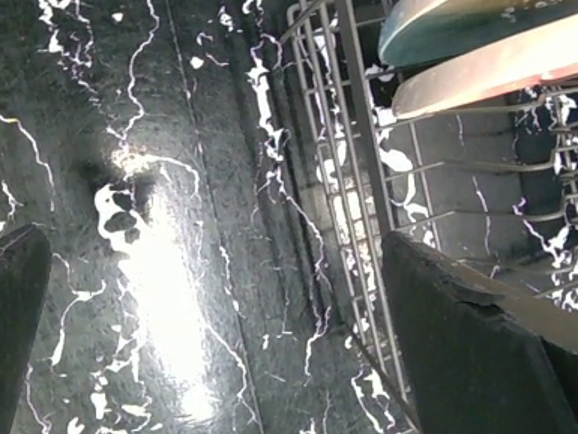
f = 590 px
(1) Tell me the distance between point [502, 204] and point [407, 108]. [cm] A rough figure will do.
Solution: Approximately 17 cm.
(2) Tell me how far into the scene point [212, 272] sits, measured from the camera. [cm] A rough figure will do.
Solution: Somewhere near 33 cm.
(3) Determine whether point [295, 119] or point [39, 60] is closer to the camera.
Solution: Point [39, 60] is closer.
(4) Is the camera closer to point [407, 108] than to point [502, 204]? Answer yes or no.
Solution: yes
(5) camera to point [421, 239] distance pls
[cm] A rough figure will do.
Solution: I'd say 39 cm.
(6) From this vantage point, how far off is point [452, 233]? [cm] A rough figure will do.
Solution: Point [452, 233] sits about 39 cm away.
